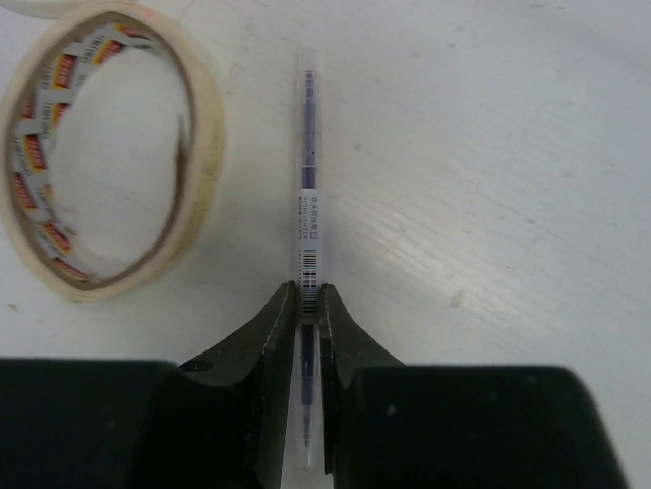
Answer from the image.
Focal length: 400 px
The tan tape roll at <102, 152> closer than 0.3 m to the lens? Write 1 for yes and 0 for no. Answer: 1
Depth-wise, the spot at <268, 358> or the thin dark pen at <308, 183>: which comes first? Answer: The spot at <268, 358> sits closer.
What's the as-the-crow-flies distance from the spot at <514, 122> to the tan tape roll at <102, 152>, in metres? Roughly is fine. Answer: Estimated: 0.16 m.
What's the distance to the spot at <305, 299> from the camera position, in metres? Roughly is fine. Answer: Roughly 0.14 m from the viewpoint.
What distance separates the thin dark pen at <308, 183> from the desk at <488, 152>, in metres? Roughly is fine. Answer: Roughly 0.07 m.
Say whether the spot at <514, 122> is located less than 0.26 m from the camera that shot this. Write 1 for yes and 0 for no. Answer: 1
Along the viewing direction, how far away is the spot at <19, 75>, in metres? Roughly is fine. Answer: 0.13 m, roughly.
